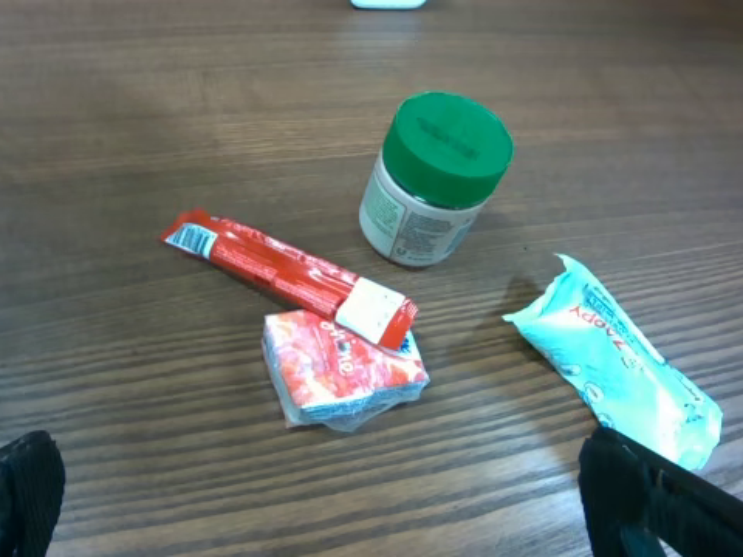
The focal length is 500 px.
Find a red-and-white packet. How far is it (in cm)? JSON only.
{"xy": [347, 299], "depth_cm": 25.1}
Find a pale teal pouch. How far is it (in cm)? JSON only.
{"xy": [636, 392], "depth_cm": 27.0}
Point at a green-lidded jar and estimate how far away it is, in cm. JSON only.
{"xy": [448, 152], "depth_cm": 25.5}
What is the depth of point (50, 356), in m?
0.247
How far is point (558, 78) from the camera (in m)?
0.469
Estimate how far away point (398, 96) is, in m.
0.410
